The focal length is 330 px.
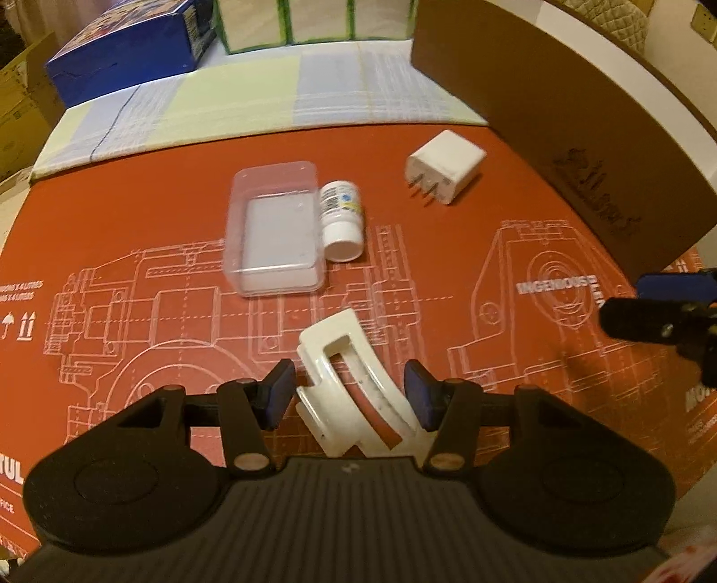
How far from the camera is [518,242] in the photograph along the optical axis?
221 millimetres

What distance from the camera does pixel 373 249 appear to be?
21.5cm

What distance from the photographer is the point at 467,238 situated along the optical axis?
0.726ft

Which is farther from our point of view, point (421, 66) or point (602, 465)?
point (421, 66)

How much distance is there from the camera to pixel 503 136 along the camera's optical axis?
0.269 meters

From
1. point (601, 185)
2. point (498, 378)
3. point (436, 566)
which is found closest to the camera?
point (436, 566)

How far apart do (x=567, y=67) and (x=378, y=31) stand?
0.904 ft

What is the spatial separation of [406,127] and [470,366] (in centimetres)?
21.0

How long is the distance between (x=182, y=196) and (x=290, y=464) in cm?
23.6

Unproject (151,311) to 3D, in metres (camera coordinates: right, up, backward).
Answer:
(-0.130, -0.016, -0.190)

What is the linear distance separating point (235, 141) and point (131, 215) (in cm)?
11.0

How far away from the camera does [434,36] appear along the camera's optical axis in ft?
0.870

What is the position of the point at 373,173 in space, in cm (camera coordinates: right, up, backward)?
(1.7, 8.6, -24.6)

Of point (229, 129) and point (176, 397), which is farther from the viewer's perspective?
point (229, 129)

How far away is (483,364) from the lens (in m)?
0.181

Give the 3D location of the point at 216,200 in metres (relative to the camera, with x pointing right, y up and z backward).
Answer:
(-0.101, 0.064, -0.232)

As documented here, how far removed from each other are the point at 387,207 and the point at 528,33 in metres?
0.189

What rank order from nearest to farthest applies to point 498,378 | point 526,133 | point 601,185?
point 498,378 < point 601,185 < point 526,133

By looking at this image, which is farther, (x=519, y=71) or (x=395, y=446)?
(x=519, y=71)

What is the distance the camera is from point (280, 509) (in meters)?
0.048

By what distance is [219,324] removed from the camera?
0.619 ft

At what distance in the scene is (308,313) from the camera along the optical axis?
194mm

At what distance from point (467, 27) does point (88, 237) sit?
0.379m
